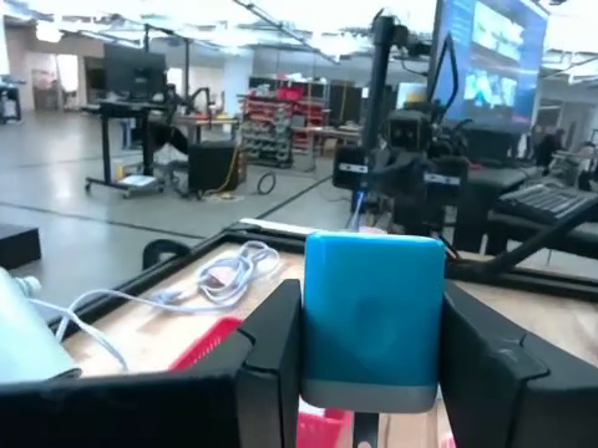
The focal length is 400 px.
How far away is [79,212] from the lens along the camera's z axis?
3695 mm

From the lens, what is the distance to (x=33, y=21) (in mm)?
5154

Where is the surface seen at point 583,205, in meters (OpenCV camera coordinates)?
(0.474, -0.030, 0.623)

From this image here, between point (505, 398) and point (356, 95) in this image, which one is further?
point (356, 95)

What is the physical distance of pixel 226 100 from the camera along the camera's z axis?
533.8cm

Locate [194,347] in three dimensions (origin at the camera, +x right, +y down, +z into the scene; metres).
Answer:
(-0.092, 0.111, 0.370)

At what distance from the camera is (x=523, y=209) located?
91.2 cm

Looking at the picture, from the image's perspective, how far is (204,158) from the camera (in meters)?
4.517

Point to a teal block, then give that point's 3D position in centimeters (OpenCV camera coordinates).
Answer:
(374, 316), at (1.6, 2.0, 8.4)

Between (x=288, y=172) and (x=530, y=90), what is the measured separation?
4.475 m

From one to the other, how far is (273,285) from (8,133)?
6183 millimetres

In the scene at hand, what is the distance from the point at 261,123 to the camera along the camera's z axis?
5.342 meters

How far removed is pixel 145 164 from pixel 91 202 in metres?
0.742

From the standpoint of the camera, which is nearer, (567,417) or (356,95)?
(567,417)

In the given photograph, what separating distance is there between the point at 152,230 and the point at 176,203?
2.809 feet

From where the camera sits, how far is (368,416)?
0.283 ft

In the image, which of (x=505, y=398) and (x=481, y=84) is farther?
(x=481, y=84)

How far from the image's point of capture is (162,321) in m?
0.513
